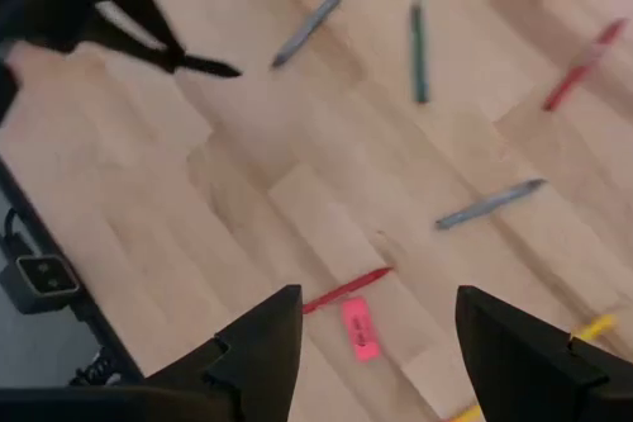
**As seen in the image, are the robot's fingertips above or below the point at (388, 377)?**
Above

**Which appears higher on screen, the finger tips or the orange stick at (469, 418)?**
The finger tips

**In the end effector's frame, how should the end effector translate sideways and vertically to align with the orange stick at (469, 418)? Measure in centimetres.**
Right 8.6 centimetres, down 19.2 centimetres

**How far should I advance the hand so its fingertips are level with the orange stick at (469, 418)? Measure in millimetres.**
150 millimetres

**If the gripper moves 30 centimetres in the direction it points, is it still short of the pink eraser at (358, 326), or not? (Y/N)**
N

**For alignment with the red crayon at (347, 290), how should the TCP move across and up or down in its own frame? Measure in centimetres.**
Left 0.9 centimetres, down 11.2 centimetres

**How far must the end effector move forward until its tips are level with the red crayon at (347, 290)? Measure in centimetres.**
20.8 centimetres

